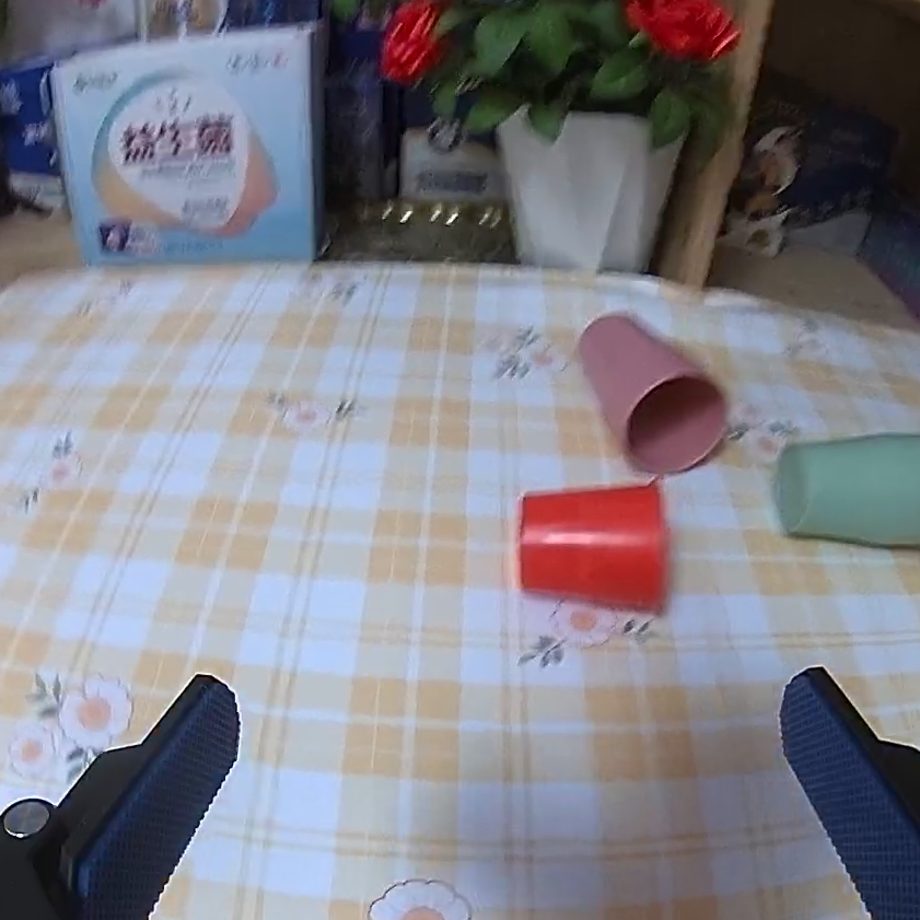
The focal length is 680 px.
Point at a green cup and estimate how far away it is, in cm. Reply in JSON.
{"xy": [866, 487], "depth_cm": 34.9}
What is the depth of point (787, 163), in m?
0.683
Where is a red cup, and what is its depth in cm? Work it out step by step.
Pixel: (593, 547)
Opposite edges: (515, 546), (670, 546)
Span in pixels = 670 - 515 = 155 px
Real span ≈ 7.0 cm
Depth = focal length * real span / span in pixels = 680 * 7.0 / 155 = 30.7 cm
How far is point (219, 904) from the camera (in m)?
0.207
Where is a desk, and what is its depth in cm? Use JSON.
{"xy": [292, 632], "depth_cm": 30.5}
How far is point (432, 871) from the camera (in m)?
0.231
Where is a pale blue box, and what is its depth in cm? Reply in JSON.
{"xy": [188, 156], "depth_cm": 54.8}
